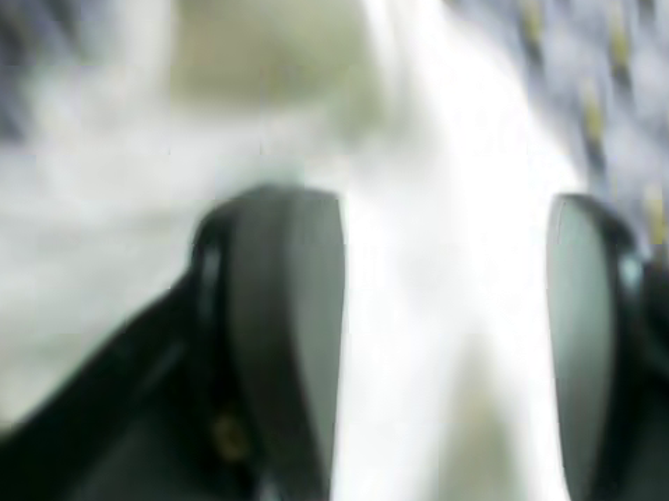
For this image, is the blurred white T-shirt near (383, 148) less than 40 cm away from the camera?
Yes
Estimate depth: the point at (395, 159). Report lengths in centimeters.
It's about 21.3 cm away.
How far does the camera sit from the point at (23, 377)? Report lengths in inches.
The depth is 8.1 in.
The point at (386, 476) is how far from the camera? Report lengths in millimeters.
I'd estimate 191 mm.
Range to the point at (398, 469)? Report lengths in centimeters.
19.1 cm from the camera.
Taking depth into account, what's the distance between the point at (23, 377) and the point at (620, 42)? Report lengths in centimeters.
Estimated: 18.7 cm.
